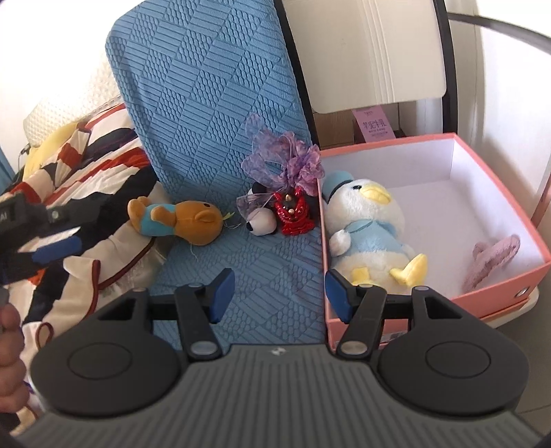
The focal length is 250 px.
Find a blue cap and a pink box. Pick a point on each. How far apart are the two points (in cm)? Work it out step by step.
Blue cap: at (335, 179), depth ~ 40.9 cm
Pink box: at (454, 204), depth ~ 41.2 cm
Gap across the image ~ 25.1 cm
Depth gap = 41.2 - 40.9 = 0.3 cm
Distance = sqrt(gap across the image**2 + depth gap**2) = sqrt(25.1**2 + 0.3**2) = 25.1 cm
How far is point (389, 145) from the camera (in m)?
0.437
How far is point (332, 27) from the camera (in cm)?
34.4
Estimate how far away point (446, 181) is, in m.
0.462
